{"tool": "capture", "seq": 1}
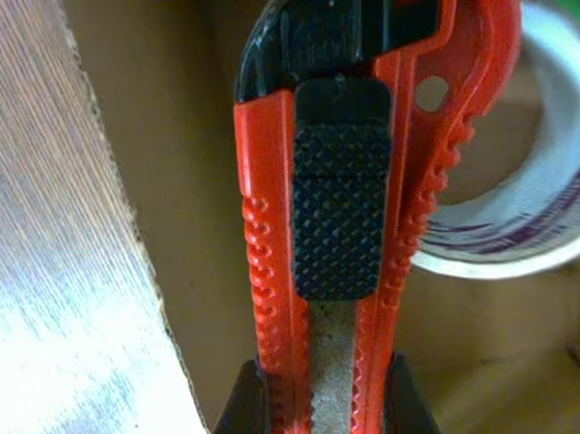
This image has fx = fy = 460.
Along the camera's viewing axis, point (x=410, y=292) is 8 inches out.
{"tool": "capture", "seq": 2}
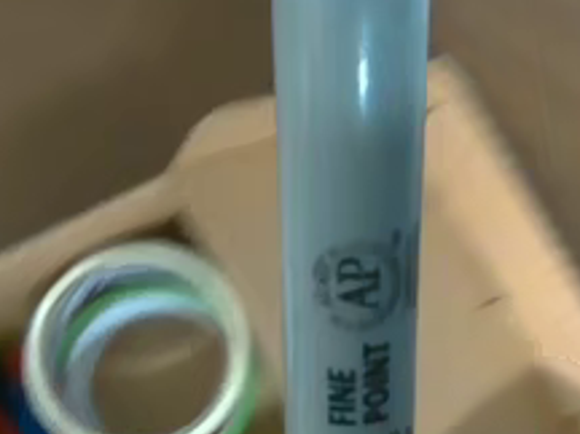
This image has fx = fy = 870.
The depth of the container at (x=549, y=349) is 16 inches.
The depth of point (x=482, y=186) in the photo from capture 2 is 16 inches.
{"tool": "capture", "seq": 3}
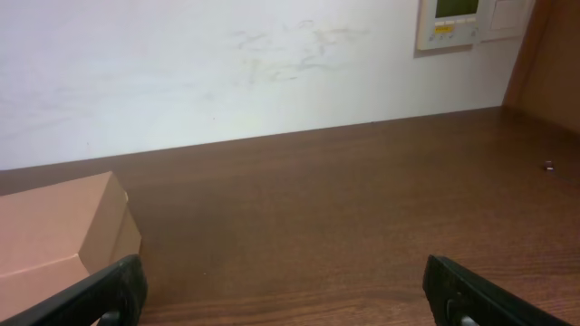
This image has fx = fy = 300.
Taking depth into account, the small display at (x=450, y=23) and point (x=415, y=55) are 3 inches apart.
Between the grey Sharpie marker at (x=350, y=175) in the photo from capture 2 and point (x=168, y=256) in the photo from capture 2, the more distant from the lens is point (x=168, y=256) in the photo from capture 2.
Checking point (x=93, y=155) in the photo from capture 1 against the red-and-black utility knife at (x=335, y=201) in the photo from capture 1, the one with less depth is the red-and-black utility knife at (x=335, y=201) in the photo from capture 1.
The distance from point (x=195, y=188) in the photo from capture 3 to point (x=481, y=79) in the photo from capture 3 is 25 inches.
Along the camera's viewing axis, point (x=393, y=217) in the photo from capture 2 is 3 inches out.
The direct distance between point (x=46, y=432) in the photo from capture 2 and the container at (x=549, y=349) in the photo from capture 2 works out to 10 inches.
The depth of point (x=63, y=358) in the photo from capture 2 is 15 inches.
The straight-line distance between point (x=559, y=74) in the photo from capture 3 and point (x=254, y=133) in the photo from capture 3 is 23 inches.
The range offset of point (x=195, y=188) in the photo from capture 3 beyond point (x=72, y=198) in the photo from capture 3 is 7 inches.
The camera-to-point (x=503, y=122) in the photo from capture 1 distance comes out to 7 inches.
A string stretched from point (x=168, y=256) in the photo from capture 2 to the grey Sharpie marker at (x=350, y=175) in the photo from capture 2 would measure 11 inches.
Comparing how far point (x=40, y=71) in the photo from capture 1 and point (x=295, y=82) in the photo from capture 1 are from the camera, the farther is point (x=40, y=71) in the photo from capture 1.
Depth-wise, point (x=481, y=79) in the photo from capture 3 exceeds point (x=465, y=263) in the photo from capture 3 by 13 inches.
